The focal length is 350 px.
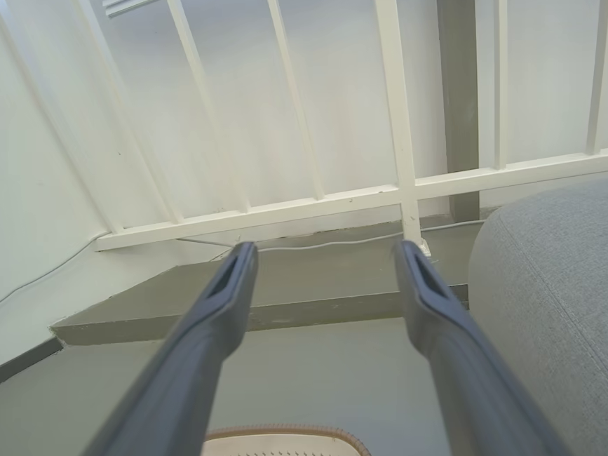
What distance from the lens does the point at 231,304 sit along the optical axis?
8.6 cm

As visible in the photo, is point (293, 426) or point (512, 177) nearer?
point (293, 426)

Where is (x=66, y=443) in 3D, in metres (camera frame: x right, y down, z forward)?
(-0.488, 0.443, 0.698)

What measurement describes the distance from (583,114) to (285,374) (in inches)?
37.60

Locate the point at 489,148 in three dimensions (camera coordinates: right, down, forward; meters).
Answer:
(0.491, -0.211, 0.894)

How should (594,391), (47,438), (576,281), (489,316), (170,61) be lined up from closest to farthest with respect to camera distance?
(594,391), (576,281), (489,316), (47,438), (170,61)

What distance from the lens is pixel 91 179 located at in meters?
0.891

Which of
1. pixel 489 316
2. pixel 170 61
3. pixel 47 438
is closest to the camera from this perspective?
pixel 489 316

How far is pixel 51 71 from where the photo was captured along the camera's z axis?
80.6 cm

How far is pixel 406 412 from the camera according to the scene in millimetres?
584

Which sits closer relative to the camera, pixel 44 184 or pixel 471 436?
pixel 471 436

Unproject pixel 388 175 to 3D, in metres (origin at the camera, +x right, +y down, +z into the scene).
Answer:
(0.248, -0.156, 1.007)

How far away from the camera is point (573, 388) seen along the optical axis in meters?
0.272

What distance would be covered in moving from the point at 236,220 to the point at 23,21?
2.153 feet

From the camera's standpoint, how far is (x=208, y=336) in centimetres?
7.9

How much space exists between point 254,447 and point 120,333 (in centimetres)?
62.1

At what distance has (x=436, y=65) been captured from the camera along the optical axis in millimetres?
857

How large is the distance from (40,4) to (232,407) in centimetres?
98.7

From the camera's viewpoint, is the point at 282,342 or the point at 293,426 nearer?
the point at 293,426

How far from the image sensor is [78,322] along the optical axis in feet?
3.137

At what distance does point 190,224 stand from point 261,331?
1.079 feet

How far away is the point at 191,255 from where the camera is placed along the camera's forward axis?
111.9cm

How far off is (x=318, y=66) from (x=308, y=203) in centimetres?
37.3
